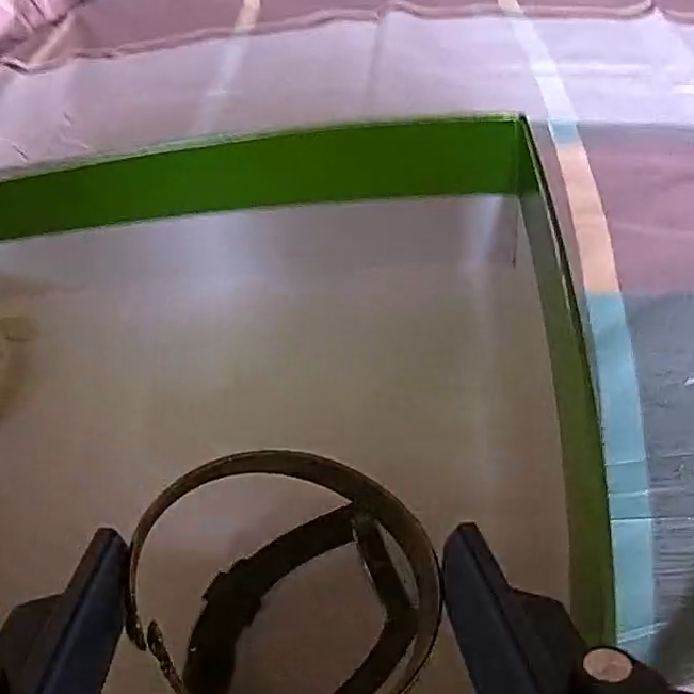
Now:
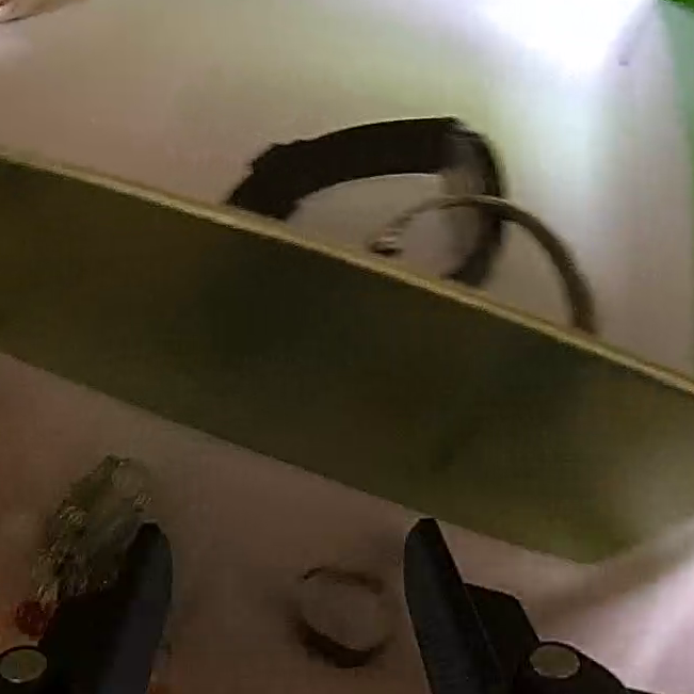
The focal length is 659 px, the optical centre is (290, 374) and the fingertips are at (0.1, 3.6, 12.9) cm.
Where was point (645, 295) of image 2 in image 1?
[540, 563]
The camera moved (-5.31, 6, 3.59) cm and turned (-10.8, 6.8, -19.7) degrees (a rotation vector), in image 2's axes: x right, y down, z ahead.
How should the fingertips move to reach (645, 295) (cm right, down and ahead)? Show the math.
In image 1: (540, 563)
Lens distortion: too large to triangulate
Depth: about 14.9 cm
Right of the camera: about 9.0 cm
Down from the camera: about -2.0 cm
From the fingertips = (right, down, depth) - fingertips = (9.0, -2.0, 14.9) - (0.1, 3.6, 12.9) = (8.9, -5.6, 2.0) cm
Would the fingertips close on that exact spot? no
